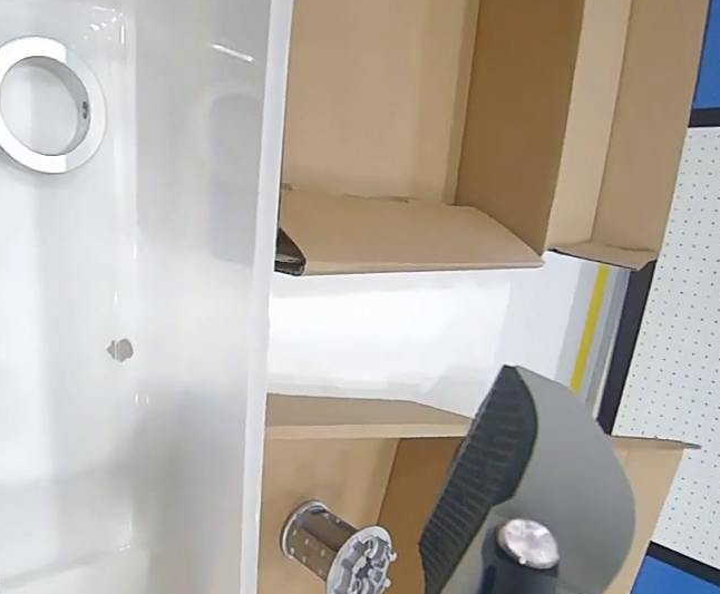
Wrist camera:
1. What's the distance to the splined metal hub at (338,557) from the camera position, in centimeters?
30.7 cm
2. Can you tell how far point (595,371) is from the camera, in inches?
81.5 in
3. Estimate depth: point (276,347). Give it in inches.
12.9 in
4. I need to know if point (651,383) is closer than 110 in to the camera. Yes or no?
yes
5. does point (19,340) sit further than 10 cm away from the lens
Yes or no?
yes
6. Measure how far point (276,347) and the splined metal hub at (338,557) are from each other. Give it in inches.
5.1 in
